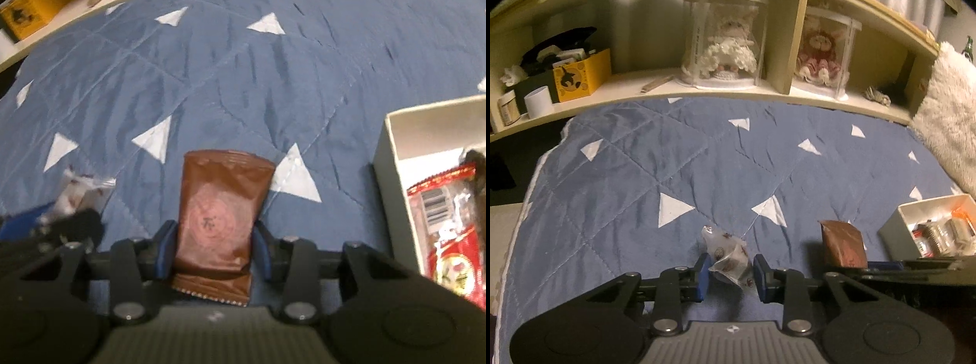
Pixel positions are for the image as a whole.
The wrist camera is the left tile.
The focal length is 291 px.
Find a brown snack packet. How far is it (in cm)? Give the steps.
Location: (215, 215)
Endpoints: (203, 298), (232, 150)
Apparent span = √((232 - 203)² + (298 - 150)²) = 151 px
Actual span ≈ 7.4 cm
Depth = focal length · actual span / apparent span = 291 · 7.4 / 151 = 14.3 cm
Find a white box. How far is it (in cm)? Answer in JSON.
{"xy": [386, 146], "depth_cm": 13.4}
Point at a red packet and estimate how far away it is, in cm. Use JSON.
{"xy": [448, 239], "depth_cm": 10.8}
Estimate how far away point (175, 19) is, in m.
0.286
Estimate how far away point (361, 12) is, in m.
0.231
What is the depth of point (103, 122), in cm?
24.0
